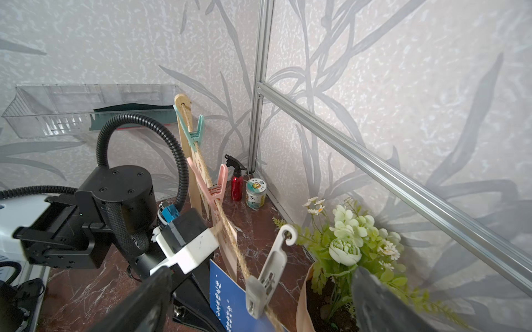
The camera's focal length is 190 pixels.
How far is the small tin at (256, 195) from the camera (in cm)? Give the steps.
Real size ≈ 11.4 cm
Opposite edges: (256, 178), (256, 208)
Size in the image = 208 - 178 = 30 px
Depth = focal length × real size / size in the image = 190 × 11.4 / 30 = 72.2 cm
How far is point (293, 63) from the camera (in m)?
0.569
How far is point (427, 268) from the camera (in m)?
0.373
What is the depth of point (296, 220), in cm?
74.4
